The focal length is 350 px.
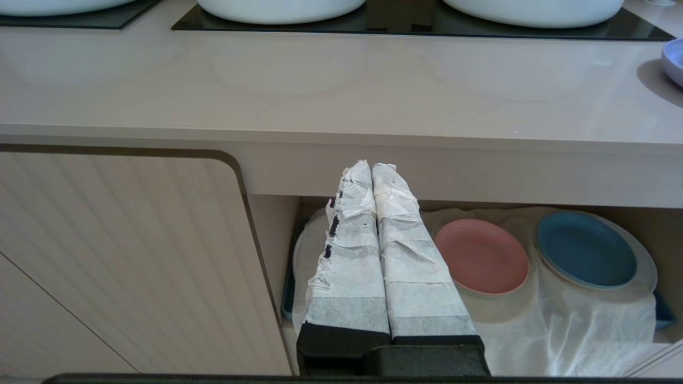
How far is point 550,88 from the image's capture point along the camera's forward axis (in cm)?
42.7

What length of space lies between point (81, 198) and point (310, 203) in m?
0.51

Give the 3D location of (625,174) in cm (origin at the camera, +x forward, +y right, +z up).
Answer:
(38.9, 31.7, 2.5)

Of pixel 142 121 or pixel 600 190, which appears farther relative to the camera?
pixel 600 190

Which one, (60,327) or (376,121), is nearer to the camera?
(376,121)

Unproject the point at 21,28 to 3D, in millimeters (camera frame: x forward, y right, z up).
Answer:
(555, -513, 270)

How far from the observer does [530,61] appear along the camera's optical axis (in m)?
0.48

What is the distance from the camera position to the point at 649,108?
0.40 m

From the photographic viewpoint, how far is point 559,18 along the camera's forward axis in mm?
536

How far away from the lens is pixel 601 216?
0.84 m

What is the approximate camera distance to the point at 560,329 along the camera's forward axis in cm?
67.6

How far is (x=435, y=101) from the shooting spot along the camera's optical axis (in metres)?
0.40

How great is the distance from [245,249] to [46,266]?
0.34 metres

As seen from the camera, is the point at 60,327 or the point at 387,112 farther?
the point at 60,327

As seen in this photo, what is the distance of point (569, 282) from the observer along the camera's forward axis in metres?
0.70

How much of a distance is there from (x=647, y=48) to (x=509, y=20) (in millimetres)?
197

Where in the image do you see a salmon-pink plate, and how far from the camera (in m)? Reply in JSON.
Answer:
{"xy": [482, 256], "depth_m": 0.748}

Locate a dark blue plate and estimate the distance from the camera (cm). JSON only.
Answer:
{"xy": [585, 249], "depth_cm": 74.4}

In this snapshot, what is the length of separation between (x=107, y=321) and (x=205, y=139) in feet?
1.78
